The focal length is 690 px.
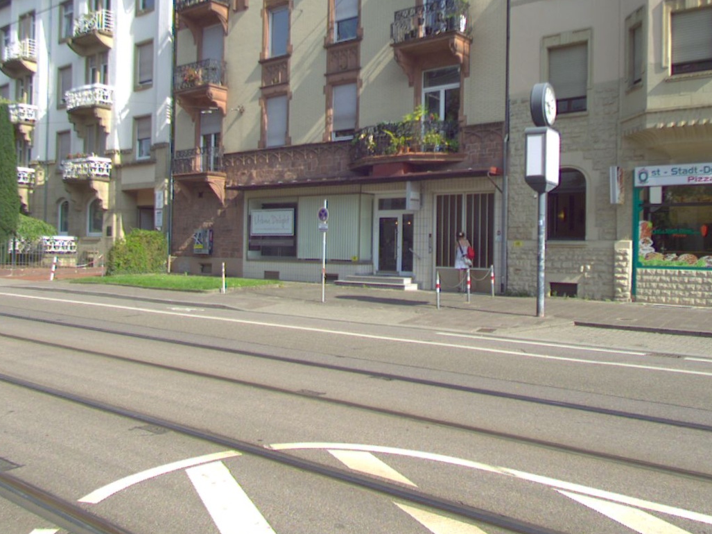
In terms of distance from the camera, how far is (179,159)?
3045cm

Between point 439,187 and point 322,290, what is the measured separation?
503 centimetres

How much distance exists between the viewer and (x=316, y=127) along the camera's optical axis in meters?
25.4

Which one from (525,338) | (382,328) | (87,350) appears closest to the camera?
(87,350)

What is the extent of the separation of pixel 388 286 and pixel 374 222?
122 inches

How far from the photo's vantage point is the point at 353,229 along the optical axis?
79.8ft

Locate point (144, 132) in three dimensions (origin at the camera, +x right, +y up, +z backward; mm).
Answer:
(-10119, 6231, -32538)

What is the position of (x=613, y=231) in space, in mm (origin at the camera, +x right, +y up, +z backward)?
(6877, 930, -18672)

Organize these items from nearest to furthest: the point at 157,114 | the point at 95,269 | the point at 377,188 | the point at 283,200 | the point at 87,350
the point at 87,350
the point at 377,188
the point at 283,200
the point at 157,114
the point at 95,269

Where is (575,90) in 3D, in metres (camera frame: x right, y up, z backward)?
(6.22, 4.85, -19.49)

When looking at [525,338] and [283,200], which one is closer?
[525,338]

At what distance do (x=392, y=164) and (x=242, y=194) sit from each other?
8.14 meters

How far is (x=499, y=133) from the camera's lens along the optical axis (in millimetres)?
20709

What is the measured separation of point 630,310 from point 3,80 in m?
39.4

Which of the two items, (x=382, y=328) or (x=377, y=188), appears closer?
(x=382, y=328)

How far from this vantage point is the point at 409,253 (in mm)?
26320

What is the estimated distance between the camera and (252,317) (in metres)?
16.6

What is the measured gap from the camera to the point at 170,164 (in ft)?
101

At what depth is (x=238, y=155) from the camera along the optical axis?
27860 mm

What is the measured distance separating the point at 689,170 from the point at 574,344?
7192 millimetres

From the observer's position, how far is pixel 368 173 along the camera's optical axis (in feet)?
76.8

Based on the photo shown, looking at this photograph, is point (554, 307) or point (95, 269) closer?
point (554, 307)

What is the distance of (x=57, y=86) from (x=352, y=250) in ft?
75.0
